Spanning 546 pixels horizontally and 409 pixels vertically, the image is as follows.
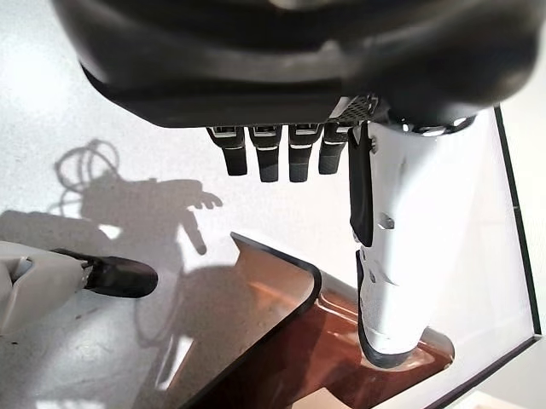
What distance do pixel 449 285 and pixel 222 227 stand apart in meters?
0.884

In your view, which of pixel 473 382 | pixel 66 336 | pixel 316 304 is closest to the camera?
pixel 316 304

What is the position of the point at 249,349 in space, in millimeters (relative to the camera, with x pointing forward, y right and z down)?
(312, -35, 169)

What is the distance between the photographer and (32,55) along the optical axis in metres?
0.473

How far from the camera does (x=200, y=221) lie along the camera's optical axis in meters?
0.557

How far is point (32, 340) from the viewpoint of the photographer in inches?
16.23

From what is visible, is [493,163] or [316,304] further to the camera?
[493,163]

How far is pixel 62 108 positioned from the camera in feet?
1.577

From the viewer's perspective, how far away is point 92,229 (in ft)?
1.545

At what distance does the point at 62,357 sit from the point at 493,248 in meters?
1.461

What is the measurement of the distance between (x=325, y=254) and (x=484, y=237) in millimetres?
880

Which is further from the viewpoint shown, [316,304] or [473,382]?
[473,382]

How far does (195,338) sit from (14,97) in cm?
51.9

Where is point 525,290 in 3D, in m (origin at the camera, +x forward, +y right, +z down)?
(1.272, 1.141, 0.419)

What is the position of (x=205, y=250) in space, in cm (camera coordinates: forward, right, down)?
(55.3, -15.0, 9.9)

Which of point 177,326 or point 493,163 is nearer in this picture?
point 177,326

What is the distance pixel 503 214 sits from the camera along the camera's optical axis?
1264mm

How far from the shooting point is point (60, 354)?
0.424 meters

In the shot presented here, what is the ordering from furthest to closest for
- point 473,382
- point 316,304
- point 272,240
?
point 473,382 → point 272,240 → point 316,304

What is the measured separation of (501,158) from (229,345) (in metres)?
1.483

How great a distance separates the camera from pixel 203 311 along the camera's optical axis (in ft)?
1.748

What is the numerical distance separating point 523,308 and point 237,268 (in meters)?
1.403

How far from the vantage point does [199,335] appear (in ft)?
1.714
